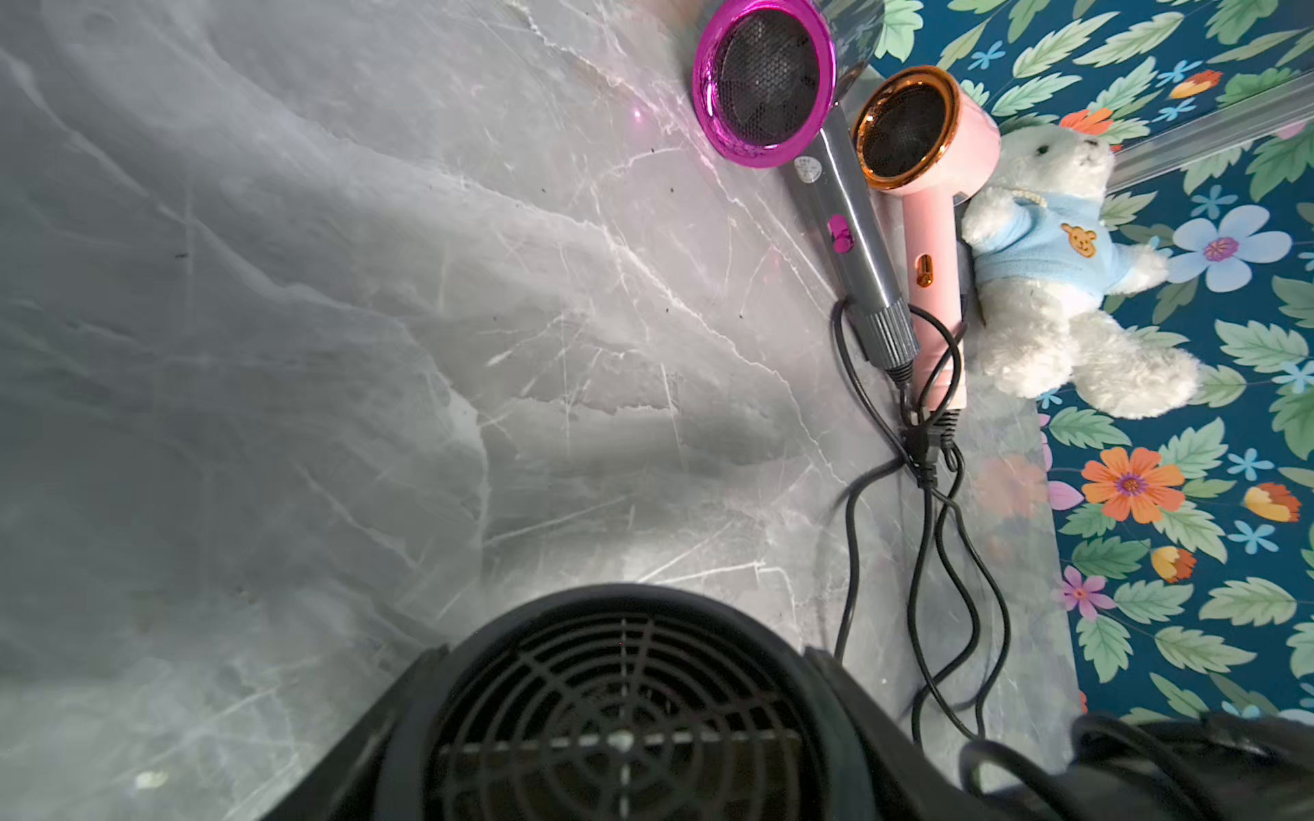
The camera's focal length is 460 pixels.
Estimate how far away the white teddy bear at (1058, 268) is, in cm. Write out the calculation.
True size ≈ 28.1 cm
Edge pixels: (1015, 130), (1104, 412)
Apparent size = √((1104 − 1015)² + (412 − 130)²) = 296 px
Depth = focal length × true size / apparent size = 460 × 28.1 / 296 = 43.7 cm
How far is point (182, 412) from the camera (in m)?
0.124
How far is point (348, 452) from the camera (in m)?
0.145
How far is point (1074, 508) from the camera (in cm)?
59.8
